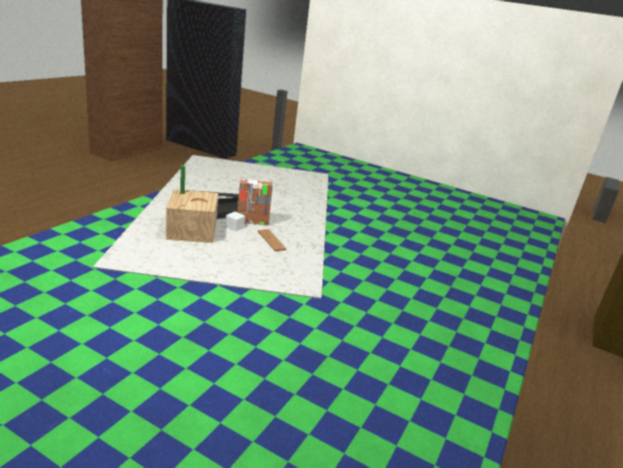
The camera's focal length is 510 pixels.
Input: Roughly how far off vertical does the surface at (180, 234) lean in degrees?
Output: about 0 deg
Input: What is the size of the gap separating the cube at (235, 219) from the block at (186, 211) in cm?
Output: about 2.0cm
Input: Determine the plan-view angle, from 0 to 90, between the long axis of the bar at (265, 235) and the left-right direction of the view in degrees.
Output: about 62 deg
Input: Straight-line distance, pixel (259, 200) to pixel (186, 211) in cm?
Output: about 16.4cm
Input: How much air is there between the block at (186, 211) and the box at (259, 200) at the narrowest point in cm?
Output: about 4.1cm
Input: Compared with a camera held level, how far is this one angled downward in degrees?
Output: about 25 deg
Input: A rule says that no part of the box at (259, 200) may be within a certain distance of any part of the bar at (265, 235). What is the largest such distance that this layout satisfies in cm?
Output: about 2.4cm
